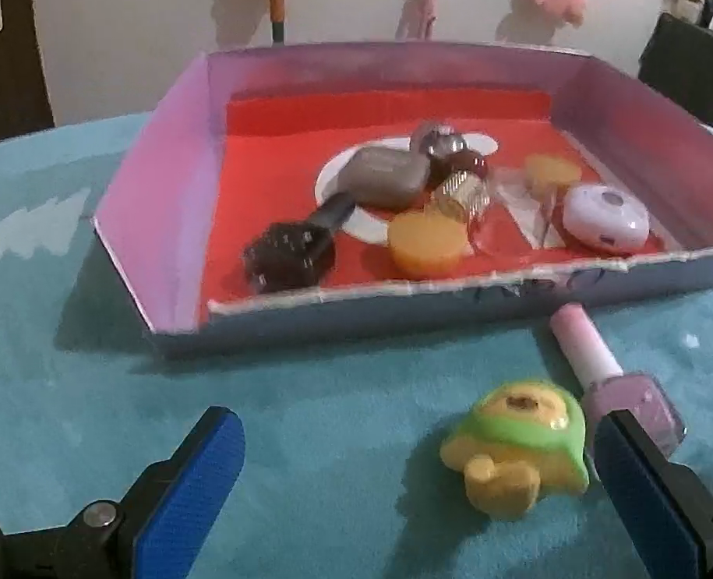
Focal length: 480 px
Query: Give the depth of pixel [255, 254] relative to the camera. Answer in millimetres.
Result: 203 millimetres
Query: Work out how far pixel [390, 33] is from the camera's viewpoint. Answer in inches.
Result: 44.7 inches
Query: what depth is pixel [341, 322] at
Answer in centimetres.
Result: 17.9 centimetres
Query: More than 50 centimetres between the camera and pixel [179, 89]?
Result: No
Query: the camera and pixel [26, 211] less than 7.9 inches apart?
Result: No
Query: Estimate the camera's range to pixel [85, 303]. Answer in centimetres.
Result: 21.4 centimetres
